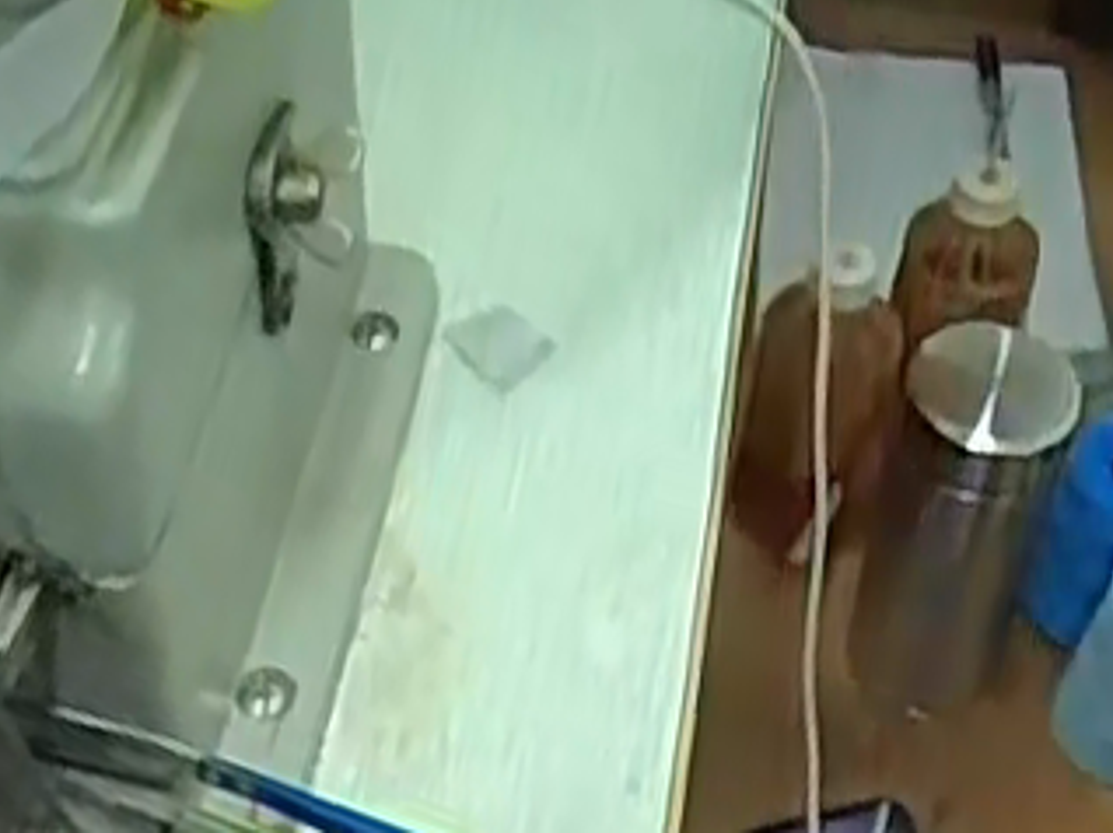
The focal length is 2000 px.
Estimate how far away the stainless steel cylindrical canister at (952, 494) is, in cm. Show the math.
Edge pixels: (1010, 325), (909, 712)
Physical span ≈ 17.5 cm
Apparent span = √((1010 - 909)² + (712 - 325)²) = 400 px
Distance = focal length × physical span / apparent span = 2000 × 17.5 / 400 = 87.5 cm
